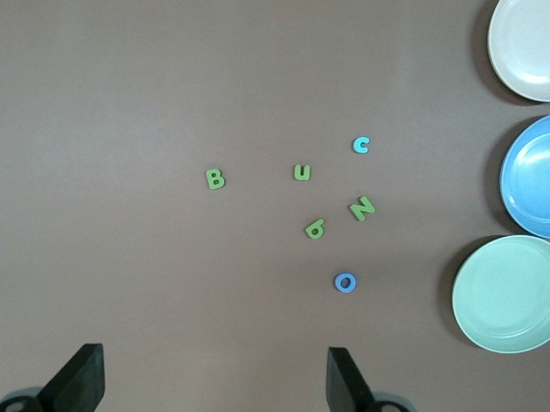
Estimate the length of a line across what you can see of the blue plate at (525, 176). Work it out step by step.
Real size ≈ 15.2 cm
Edges: (525, 130), (525, 228)
Apparent size = 228 - 130 = 98 px
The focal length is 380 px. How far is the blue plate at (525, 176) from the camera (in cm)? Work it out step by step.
Distance from the camera = focal length · real size / apparent size = 380 · 15.2 / 98 = 58.9 cm
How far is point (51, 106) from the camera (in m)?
0.600
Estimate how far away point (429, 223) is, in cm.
61.8
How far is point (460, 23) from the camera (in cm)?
57.8
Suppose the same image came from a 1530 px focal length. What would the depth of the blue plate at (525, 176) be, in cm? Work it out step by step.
Distance from the camera = focal length · real size / apparent size = 1530 · 15.2 / 98 = 237.3 cm
